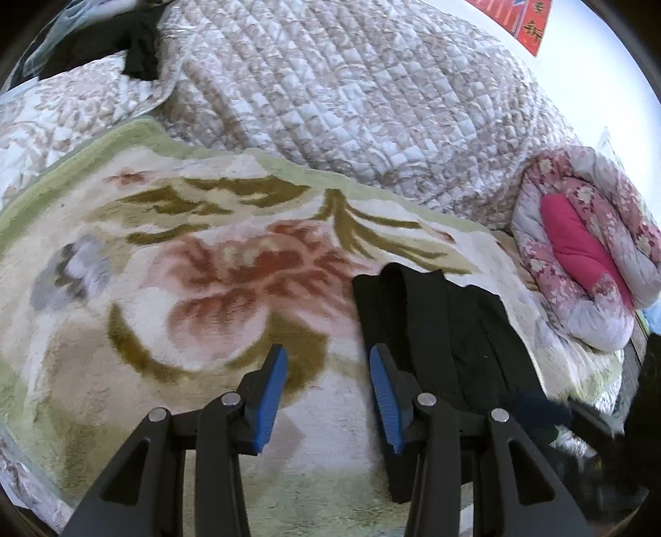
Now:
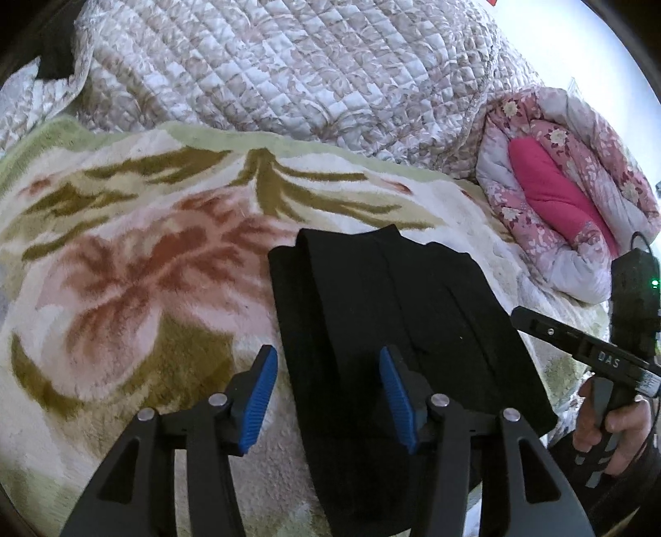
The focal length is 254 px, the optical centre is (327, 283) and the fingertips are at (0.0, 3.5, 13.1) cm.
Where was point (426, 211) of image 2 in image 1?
[466, 259]
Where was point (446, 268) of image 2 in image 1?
[481, 306]
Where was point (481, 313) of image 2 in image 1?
[503, 344]
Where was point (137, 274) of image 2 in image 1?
[242, 278]
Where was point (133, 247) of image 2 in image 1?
[233, 255]
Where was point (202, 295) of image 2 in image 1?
[304, 303]
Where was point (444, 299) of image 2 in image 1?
[477, 330]
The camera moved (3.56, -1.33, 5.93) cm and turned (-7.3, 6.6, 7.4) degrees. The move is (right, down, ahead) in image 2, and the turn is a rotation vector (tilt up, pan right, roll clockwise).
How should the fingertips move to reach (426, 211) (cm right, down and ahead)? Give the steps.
Match in image 1: (466, 259)
Lens distortion: too large to triangulate
Estimated depth ≈ 31.1 cm
Right of the camera ≈ 13.3 cm
Down from the camera ≈ -9.7 cm
From the fingertips = (right, down, depth) - fingertips = (13.3, -9.7, 31.1) - (0.0, 3.5, 13.1) = (13.3, -13.2, 18.0) cm
Between the fingers? no
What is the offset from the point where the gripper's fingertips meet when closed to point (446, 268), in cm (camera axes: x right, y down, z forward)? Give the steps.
Match in image 1: (481, 306)
Lens distortion: too large to triangulate
Estimated depth ≈ 20.7 cm
Right of the camera ≈ 10.5 cm
Down from the camera ≈ -1.4 cm
From the fingertips = (right, down, depth) - fingertips = (10.5, -1.4, 20.7) - (0.0, 3.5, 13.1) = (10.5, -4.9, 7.6) cm
Between the fingers? no
